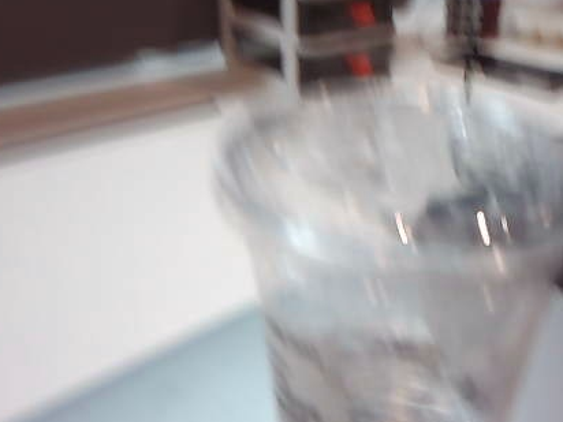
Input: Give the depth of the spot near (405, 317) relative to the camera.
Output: 13.1 centimetres.
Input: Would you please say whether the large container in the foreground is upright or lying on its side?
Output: Upright
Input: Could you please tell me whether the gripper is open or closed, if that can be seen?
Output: It can't be clearly seen
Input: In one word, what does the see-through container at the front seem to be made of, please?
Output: Plastic
